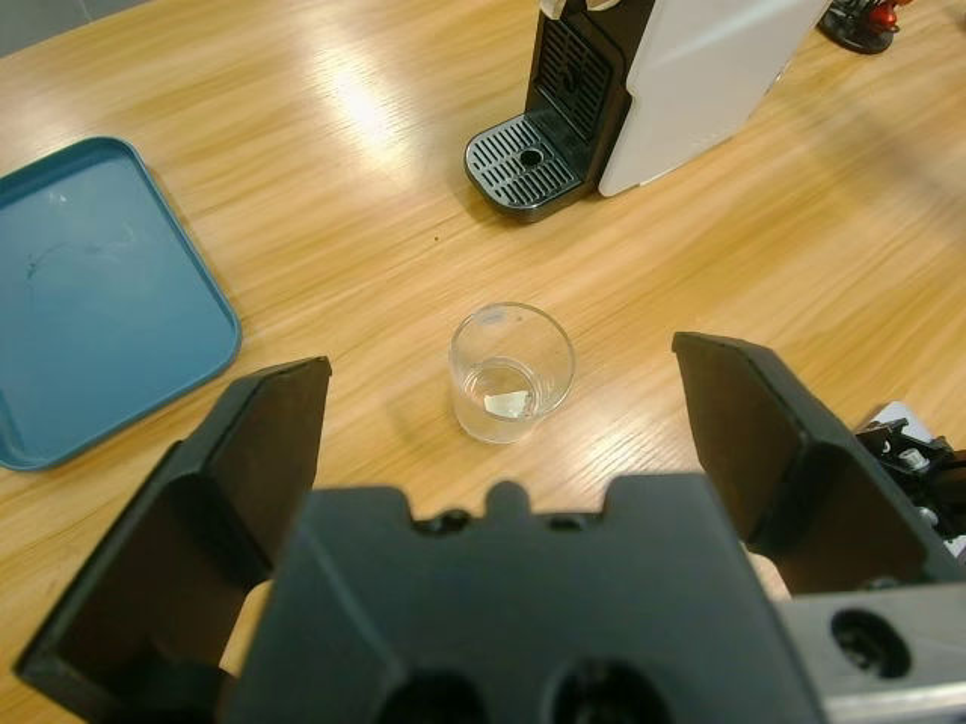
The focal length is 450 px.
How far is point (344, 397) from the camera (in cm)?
31.6
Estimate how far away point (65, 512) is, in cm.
27.1
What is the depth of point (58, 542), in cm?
26.5
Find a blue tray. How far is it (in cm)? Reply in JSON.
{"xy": [115, 317], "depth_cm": 31.8}
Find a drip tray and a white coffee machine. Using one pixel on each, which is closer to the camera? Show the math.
Drip tray: at (515, 165), depth ≈ 36.3 cm
White coffee machine: at (642, 83), depth ≈ 28.1 cm
Compare the depths: 28.1 < 36.3
Answer: white coffee machine
